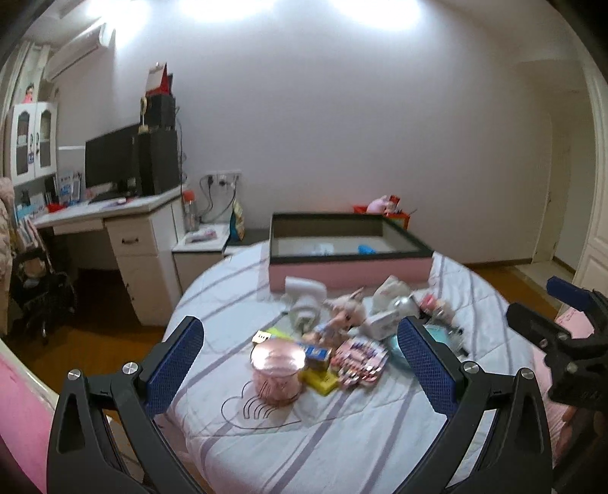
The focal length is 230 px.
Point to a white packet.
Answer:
[321,249]

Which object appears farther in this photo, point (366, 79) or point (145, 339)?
point (366, 79)

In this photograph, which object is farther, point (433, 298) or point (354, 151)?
point (354, 151)

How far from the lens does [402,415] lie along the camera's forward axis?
15.8 cm

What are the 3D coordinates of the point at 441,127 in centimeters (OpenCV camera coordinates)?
(107.0, -91.8, 133.8)

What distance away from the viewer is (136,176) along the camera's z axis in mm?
1003

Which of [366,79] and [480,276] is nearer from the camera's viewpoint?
[366,79]

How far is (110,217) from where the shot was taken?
882mm

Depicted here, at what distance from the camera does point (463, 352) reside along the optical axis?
0.22 m

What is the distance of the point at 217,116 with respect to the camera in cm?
122.6

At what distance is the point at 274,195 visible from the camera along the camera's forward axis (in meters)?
1.47

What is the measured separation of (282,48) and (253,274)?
1.48 m

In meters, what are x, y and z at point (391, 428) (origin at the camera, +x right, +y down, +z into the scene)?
(0.080, 0.153, 0.147)

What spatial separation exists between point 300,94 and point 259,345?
1.47 metres

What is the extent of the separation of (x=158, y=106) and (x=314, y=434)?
4.711ft

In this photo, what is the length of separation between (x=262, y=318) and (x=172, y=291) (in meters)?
1.07

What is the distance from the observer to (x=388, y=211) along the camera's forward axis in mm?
1461

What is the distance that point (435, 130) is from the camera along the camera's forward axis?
4.423 feet
